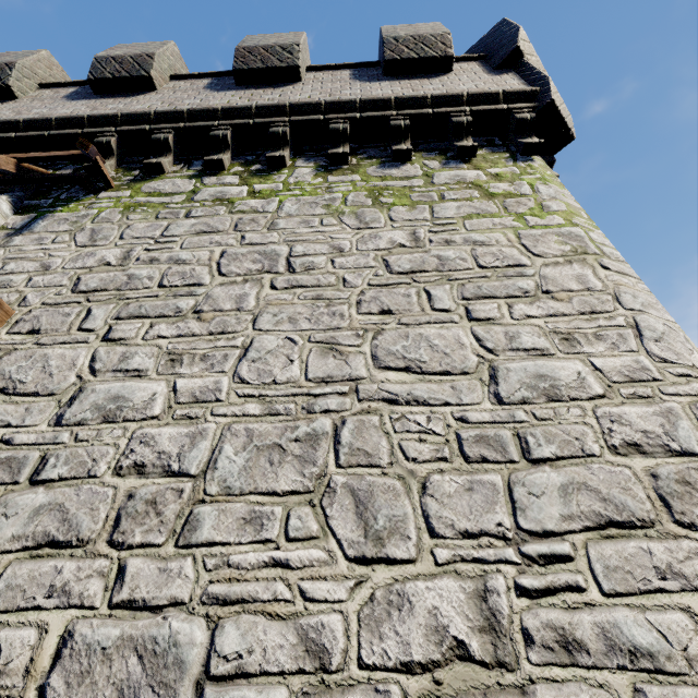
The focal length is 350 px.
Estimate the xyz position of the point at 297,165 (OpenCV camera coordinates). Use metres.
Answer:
(-0.84, -2.98, 5.66)

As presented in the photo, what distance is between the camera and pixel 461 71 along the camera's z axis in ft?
22.7

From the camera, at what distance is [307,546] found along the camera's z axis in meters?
2.13

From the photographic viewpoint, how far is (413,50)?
22.3 ft

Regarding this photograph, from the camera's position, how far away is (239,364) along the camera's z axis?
3.08m

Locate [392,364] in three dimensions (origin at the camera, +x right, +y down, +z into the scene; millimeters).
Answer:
(369, 135, 2988)

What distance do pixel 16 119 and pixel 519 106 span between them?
8.76 meters

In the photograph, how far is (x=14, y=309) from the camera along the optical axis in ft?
12.2

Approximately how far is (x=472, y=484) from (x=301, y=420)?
1294 mm

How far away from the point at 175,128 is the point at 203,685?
7.26 m

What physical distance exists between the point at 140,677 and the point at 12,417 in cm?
228

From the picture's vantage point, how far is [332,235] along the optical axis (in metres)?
4.31

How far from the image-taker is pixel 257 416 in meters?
2.74

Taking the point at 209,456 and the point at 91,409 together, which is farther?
the point at 91,409

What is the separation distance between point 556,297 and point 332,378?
7.71 ft

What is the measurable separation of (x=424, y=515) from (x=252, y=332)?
2160mm

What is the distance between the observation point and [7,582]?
6.88 ft

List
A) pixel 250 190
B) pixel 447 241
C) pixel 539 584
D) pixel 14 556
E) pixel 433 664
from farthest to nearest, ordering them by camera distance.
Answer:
pixel 250 190 → pixel 447 241 → pixel 14 556 → pixel 539 584 → pixel 433 664

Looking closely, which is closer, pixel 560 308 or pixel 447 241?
pixel 560 308

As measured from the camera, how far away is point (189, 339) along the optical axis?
10.8 feet

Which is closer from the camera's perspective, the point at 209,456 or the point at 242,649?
the point at 242,649

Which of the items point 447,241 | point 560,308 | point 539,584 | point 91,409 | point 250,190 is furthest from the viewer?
point 250,190

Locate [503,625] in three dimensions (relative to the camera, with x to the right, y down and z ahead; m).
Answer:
(0.82, 1.47, 1.85)
